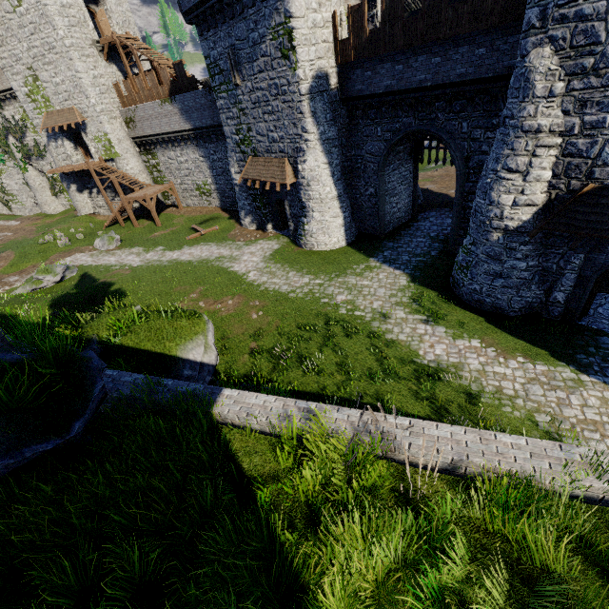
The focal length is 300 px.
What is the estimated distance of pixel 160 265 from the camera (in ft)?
77.4

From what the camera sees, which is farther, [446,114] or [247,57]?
[247,57]

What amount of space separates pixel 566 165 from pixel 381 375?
943 centimetres

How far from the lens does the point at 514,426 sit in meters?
9.20

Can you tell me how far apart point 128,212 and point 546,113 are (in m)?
33.2

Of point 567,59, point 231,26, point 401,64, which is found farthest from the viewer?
point 231,26

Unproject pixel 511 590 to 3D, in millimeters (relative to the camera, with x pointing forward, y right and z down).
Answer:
(2990, 2032, 2808)

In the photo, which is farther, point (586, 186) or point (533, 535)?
point (586, 186)

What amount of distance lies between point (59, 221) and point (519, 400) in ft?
167

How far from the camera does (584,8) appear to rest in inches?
325

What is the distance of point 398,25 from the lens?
45.4 feet

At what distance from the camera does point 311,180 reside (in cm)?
1875

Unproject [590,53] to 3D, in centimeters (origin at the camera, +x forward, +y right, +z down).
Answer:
(857, 805, -706)

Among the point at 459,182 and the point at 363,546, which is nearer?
the point at 363,546

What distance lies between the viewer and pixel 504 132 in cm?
1077

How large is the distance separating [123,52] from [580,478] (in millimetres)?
41449

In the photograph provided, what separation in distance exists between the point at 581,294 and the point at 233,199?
91.1ft

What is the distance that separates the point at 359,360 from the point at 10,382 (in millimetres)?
10309

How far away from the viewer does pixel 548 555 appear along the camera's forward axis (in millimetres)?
3174

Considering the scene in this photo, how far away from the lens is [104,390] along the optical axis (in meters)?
4.91

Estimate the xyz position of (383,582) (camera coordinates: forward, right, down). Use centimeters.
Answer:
(310, 80, 284)

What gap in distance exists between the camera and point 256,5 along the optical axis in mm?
15820

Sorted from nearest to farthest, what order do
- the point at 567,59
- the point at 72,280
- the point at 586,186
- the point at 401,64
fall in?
the point at 567,59 < the point at 586,186 < the point at 401,64 < the point at 72,280
